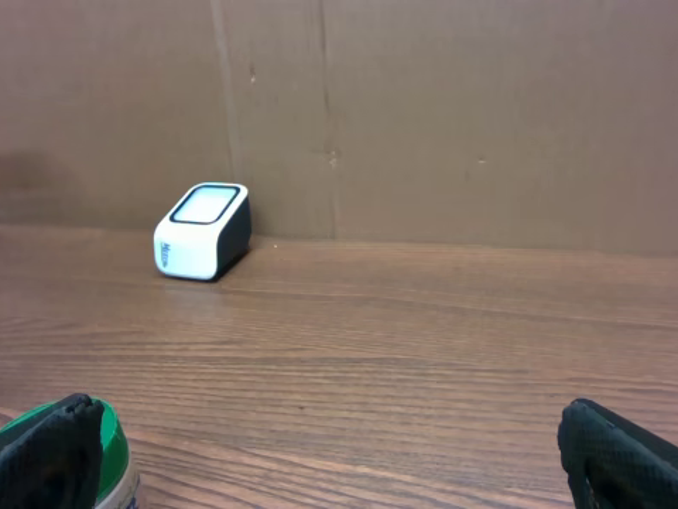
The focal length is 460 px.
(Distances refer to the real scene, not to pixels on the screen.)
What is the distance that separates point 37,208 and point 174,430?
0.63 m

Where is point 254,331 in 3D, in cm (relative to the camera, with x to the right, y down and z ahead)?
(-8.4, 7.7, 45.8)

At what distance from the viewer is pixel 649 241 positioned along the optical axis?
1.842 ft

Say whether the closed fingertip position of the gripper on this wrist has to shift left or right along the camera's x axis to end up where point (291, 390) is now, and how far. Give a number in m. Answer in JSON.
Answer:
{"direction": "left", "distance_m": 0.039}

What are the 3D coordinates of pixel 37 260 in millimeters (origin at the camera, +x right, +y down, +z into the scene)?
(-426, 9, 645)

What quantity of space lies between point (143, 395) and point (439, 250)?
0.39m

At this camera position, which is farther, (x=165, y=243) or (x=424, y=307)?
(x=165, y=243)

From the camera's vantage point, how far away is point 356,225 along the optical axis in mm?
649

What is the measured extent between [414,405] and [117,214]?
60.3cm

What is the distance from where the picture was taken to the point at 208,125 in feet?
2.11

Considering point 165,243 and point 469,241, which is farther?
point 469,241

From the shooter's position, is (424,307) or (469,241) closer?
(424,307)

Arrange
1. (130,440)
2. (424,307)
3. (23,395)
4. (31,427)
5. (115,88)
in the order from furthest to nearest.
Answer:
1. (115,88)
2. (424,307)
3. (23,395)
4. (130,440)
5. (31,427)

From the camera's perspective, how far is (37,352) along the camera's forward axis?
445 mm

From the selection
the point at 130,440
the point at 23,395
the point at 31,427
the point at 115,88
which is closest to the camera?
the point at 31,427

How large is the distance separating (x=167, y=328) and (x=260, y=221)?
10.03 inches

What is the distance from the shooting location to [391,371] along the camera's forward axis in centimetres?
39.3

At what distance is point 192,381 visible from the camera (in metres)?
0.40

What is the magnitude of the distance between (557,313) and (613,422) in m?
0.42

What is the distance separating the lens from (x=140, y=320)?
489mm

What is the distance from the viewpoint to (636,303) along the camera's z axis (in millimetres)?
467

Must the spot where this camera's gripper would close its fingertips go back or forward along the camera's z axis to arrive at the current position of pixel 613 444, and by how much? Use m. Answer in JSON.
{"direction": "back", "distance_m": 0.018}

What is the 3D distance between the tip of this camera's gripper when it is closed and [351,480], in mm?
232

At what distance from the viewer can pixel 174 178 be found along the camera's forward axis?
692mm

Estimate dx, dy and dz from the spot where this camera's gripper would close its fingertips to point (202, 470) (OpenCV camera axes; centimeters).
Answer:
(-9.3, 11.2, 21.6)

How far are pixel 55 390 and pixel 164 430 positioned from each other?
122 mm

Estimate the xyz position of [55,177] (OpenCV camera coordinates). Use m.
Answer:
(-0.464, -0.126, 0.748)
